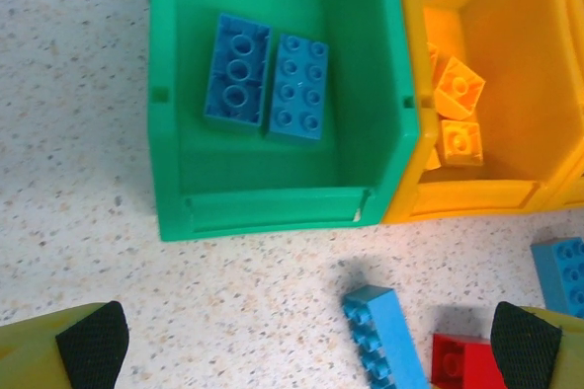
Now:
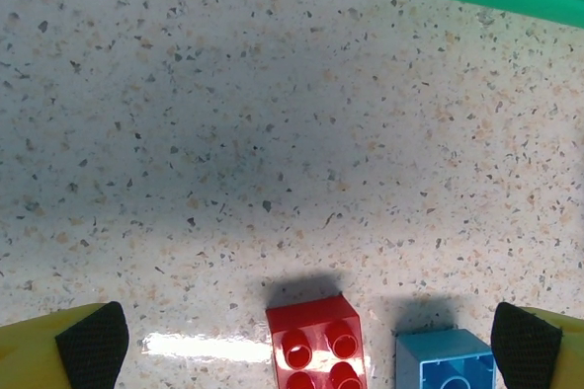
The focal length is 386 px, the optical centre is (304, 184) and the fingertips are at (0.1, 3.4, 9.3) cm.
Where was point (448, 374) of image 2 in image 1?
out of view
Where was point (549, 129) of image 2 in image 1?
[301, 286]
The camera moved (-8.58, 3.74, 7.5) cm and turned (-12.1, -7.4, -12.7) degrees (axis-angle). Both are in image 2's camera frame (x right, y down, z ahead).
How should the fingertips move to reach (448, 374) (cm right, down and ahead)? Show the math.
Match in image 1: out of view, so can't triangulate
Depth ≈ 14.4 cm
Right of the camera = (x - centre x) × depth / focal length = (448 - 304) × 14.4 / 386 = 5.4 cm
Down from the camera = (y - centre y) × depth / focal length = (374 - 184) × 14.4 / 386 = 7.1 cm
Offset = (right, down, depth) - fingertips = (5.4, 7.1, 14.4) - (0.1, 3.4, 9.3) = (5.3, 3.7, 5.1) cm
Is that point where the fingertips would close? no
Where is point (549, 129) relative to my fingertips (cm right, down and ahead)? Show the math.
Match in image 1: (301, 286)
Lens distortion: small
Without the rotation = (301, 286) rotated by (12.1, 7.4, 12.7) degrees = (337, 205)
Disparity in x = 337 - 549 = -212 px
Pixels from centre = 337 - 304 = 33 px
Depth = (focal length × move right - pixels from centre × move ahead) / disparity = (386 × (-8.58) - 33 × 7.5) / (-212) = (-3311.88 - 247.5) / (-212) = -3559.38 / (-212) = 16.8 cm
Right of the camera = (x - centre x) × depth / focal length = (549 - 304) × 16.8 / 386 = 10.7 cm
Down from the camera = (y - centre y) × depth / focal length = (129 - 184) × 16.8 / 386 = -2.4 cm
Offset = (right, down, depth) - fingertips = (10.7, -2.4, 16.8) - (0.1, 3.4, 9.3) = (10.6, -5.8, 7.5) cm
Is that point where the fingertips would close? no
